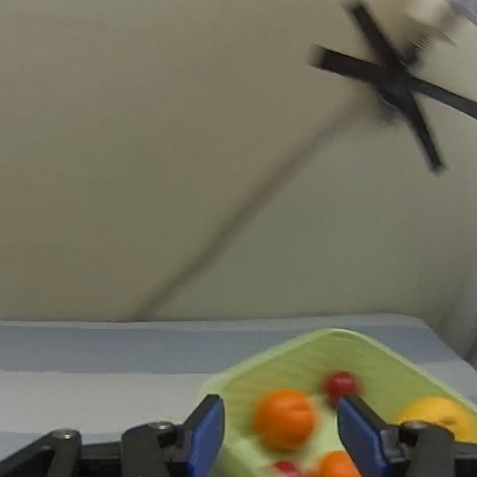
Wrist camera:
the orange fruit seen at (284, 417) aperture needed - 4 centimeters
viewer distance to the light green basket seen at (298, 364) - 32 centimeters
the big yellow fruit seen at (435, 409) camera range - 27 centimeters
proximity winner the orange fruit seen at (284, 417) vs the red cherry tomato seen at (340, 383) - the orange fruit
